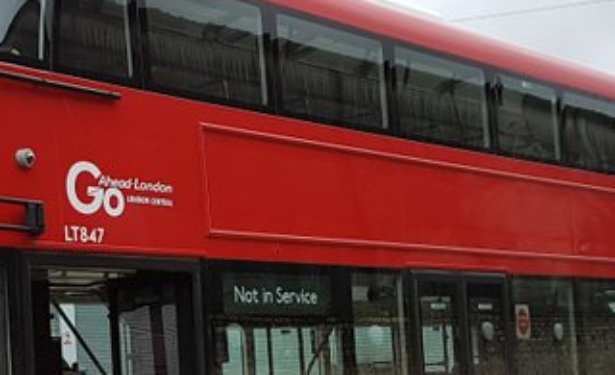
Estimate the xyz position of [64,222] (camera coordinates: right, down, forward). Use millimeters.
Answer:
(-1231, 174, 5810)

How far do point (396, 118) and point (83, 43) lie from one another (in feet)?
9.79

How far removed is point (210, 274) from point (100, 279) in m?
0.67

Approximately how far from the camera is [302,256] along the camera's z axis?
743cm

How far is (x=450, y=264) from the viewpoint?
8845mm

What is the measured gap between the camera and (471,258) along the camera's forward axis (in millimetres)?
9083

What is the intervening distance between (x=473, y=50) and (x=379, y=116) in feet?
5.47

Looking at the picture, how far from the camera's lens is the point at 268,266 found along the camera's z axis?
23.5 ft

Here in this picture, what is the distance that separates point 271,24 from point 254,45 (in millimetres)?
241

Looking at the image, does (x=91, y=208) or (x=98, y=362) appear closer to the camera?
(x=91, y=208)

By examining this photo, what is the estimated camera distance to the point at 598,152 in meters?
11.2

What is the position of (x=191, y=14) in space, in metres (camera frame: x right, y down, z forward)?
(-0.70, -1.04, 7.01)

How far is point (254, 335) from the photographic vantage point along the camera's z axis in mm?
6989

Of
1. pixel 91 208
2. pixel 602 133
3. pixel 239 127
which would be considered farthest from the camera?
pixel 602 133

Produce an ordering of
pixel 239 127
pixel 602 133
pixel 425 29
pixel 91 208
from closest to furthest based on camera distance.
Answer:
pixel 91 208 < pixel 239 127 < pixel 425 29 < pixel 602 133

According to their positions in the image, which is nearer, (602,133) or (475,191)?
(475,191)

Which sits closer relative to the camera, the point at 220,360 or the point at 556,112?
the point at 220,360

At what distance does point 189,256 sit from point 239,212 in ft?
1.78

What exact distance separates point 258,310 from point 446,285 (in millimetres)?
2186

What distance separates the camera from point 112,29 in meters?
6.43

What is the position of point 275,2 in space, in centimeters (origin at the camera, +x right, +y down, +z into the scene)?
(-21, -121, 769)

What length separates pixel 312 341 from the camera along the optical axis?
743cm

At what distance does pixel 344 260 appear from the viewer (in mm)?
7781
